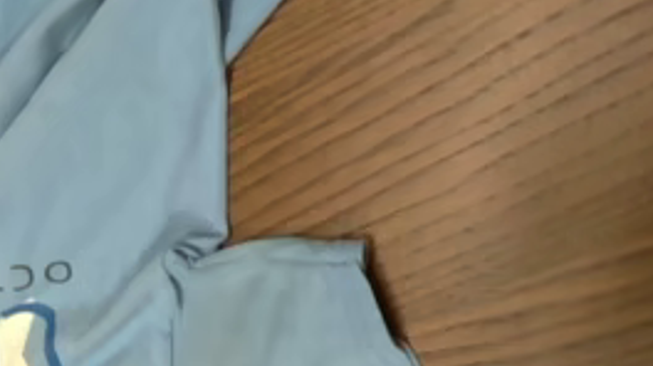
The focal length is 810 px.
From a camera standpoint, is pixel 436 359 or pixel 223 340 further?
pixel 223 340

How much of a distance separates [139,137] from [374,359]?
0.500 feet

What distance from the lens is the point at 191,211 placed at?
38.1cm

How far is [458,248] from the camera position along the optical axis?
0.34m

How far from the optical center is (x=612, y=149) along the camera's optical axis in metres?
0.32

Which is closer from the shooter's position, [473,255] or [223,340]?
[473,255]

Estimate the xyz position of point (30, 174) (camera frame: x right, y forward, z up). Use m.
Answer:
(-0.152, 0.410, 0.004)

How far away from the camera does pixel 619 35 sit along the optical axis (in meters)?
0.31

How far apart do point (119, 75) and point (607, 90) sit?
22.1 cm

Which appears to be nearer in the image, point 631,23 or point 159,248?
point 631,23

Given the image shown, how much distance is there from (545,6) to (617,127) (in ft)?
0.18

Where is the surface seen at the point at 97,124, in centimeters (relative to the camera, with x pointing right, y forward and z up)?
(-11.2, 39.3, 2.8)

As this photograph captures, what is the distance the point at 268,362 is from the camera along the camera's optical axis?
14.88 inches

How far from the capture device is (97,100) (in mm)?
391

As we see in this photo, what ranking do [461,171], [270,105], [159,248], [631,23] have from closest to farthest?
1. [631,23]
2. [461,171]
3. [270,105]
4. [159,248]

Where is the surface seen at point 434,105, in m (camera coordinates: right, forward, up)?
(0.045, 0.339, 0.033)

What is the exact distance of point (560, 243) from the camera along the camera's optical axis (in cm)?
32.9

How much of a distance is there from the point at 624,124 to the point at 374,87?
0.10 metres

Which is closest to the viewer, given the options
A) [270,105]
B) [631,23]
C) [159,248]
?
[631,23]

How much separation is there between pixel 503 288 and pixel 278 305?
10.3 centimetres

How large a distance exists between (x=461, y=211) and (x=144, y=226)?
0.15 m

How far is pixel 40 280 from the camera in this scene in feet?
1.37

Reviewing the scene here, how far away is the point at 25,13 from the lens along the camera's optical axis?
0.39 m
